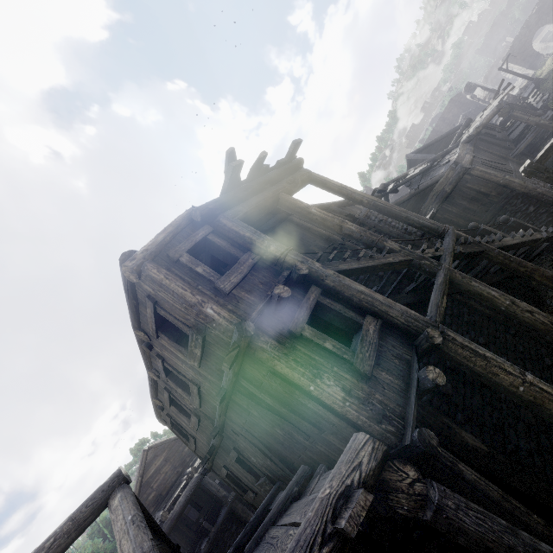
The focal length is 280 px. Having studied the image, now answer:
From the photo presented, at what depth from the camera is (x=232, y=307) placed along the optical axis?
5.02m

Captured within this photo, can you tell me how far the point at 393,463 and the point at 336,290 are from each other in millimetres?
3079

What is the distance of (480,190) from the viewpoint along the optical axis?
557 inches

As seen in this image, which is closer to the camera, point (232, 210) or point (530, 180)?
point (232, 210)

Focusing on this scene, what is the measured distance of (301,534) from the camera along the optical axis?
2.66 m

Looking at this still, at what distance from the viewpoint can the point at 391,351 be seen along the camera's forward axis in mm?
5004

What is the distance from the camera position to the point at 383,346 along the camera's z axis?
5.06 metres

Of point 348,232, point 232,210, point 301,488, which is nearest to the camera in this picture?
point 301,488

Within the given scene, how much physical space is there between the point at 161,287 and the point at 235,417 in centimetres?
361

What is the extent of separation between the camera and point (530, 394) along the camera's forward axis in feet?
15.4

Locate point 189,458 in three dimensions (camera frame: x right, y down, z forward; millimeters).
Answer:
(-5805, 12159, 18484)

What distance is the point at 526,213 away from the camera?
44.5ft

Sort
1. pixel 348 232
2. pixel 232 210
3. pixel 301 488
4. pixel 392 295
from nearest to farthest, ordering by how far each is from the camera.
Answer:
pixel 301 488 → pixel 232 210 → pixel 348 232 → pixel 392 295

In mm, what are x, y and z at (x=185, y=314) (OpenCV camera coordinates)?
(-1678, 708, 5090)

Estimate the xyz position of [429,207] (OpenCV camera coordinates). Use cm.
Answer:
(884, -396, 1593)

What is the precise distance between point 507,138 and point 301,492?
2757 centimetres

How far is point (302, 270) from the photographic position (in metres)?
5.69

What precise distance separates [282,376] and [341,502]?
6.16ft

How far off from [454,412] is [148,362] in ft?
26.4

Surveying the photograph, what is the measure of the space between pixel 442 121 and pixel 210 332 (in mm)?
62956

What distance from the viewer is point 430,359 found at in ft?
25.0

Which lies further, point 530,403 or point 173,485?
point 173,485

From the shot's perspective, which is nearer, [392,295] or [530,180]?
[392,295]
